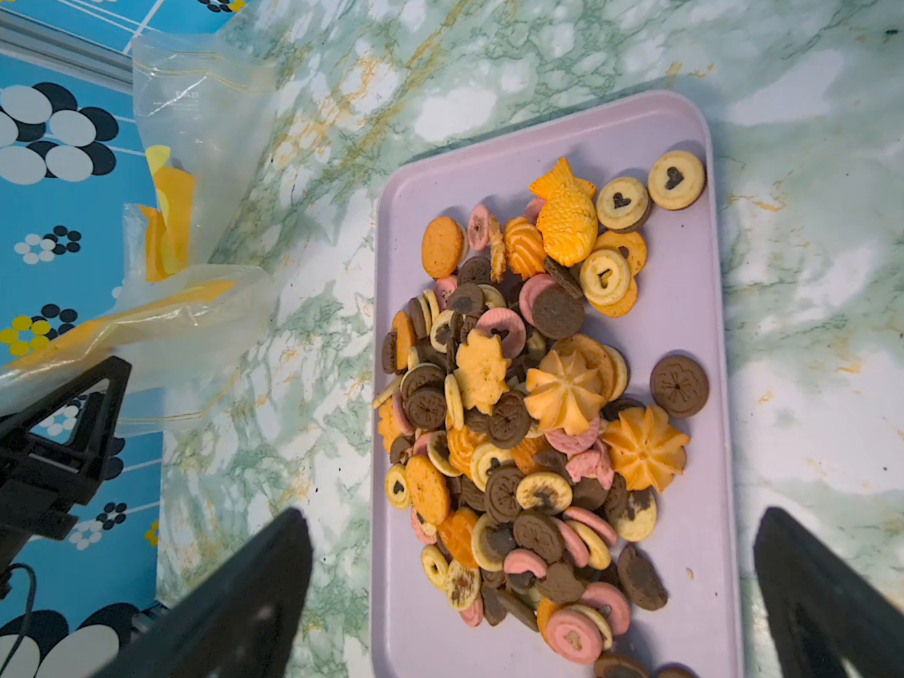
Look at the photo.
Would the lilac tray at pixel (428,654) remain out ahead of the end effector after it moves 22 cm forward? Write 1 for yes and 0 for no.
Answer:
0
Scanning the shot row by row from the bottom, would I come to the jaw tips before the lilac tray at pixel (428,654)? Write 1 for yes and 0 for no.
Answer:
0
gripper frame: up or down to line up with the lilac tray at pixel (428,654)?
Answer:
down
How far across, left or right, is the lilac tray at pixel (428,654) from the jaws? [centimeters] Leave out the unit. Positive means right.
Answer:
-6.6
